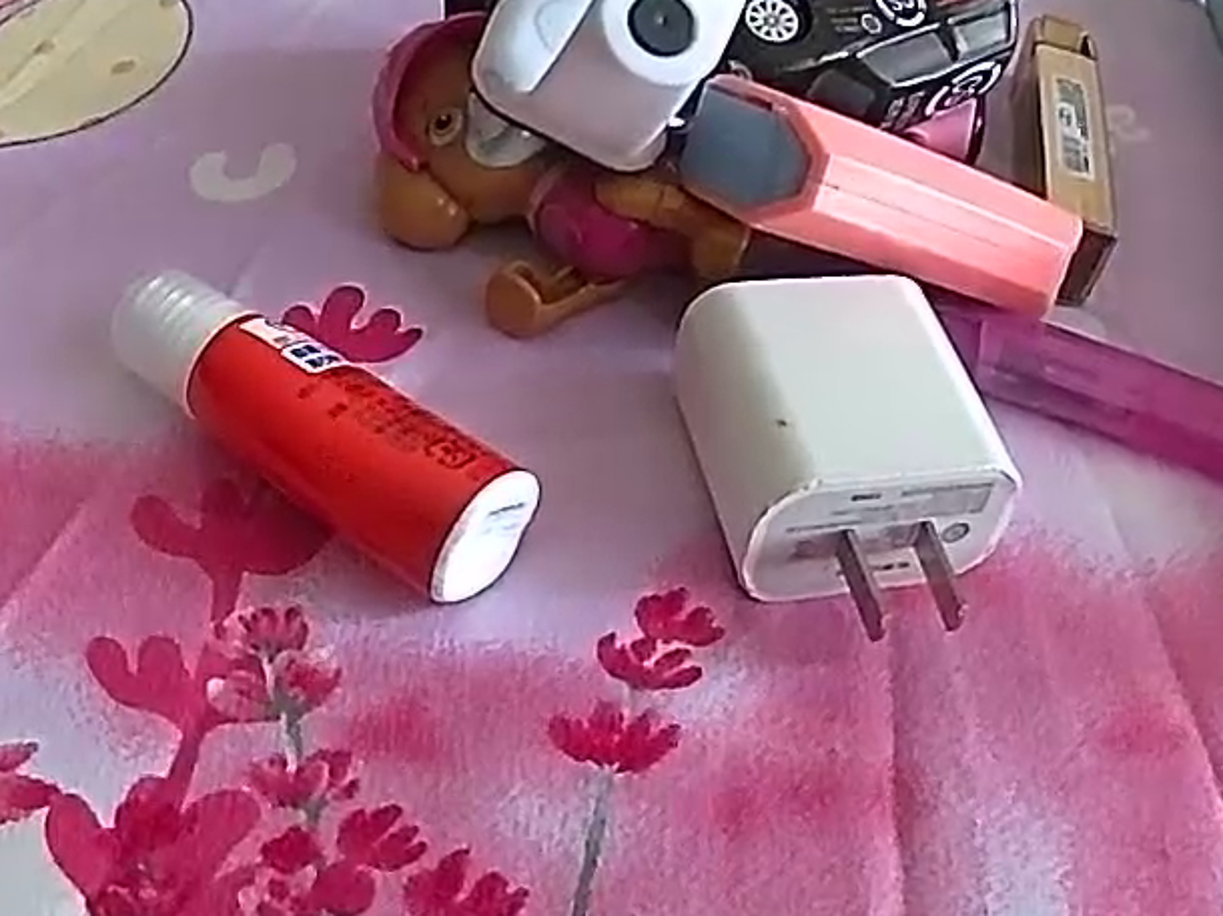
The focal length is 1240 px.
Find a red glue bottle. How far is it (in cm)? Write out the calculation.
Pixel: (335, 437)
Edge pixels: (275, 490), (360, 366)
Size in pixels = sqrt((360 - 275)^2 + (490 - 366)^2) = 150 px
Real size ≈ 2.1 cm
Distance from the camera = focal length * real size / size in pixels = 1240 * 2.1 / 150 = 17.4 cm
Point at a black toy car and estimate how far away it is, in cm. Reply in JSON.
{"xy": [879, 9], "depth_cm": 19.8}
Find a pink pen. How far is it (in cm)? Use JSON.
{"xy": [1139, 409], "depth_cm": 18.6}
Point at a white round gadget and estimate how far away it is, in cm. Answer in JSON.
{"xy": [624, 35], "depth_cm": 15.4}
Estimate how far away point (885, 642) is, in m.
0.17
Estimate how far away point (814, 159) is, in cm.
16.7
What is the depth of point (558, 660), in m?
0.17
